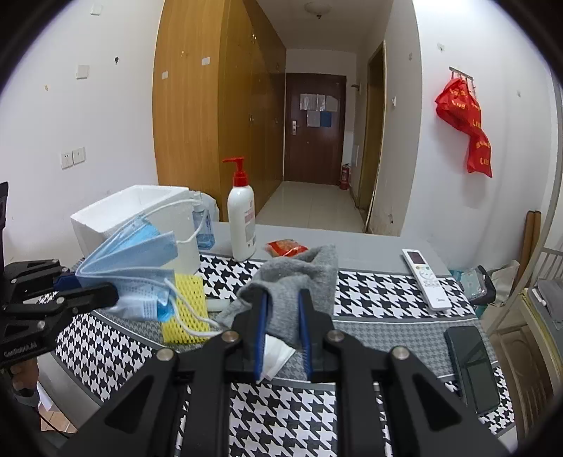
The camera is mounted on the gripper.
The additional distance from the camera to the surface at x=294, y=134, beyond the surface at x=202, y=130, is 7.2 feet.
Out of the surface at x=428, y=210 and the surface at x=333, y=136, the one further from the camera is the surface at x=333, y=136.
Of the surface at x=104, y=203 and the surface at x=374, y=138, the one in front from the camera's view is the surface at x=104, y=203.
